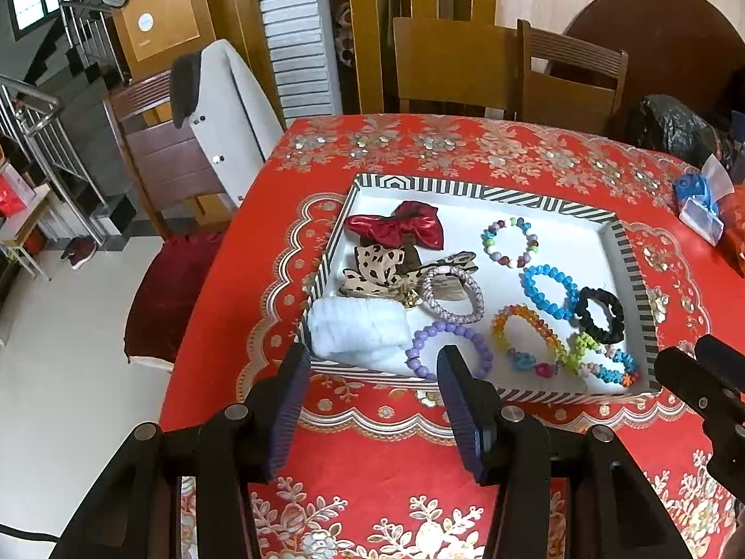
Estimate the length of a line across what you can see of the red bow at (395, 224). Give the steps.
True size ≈ 10.0 cm
Edge pixels: (345, 222), (441, 226)
Apparent size = √((441 − 345)² + (226 − 222)²) = 96 px
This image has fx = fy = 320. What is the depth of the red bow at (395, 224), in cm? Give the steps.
Distance = focal length × true size / apparent size = 320 × 10.0 / 96 = 33.3 cm
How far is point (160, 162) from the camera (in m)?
0.698
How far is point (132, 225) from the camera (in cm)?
159.1
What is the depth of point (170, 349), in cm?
61.8
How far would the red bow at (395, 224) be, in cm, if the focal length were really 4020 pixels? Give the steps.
Distance = focal length × true size / apparent size = 4020 × 10.0 / 96 = 418.8 cm
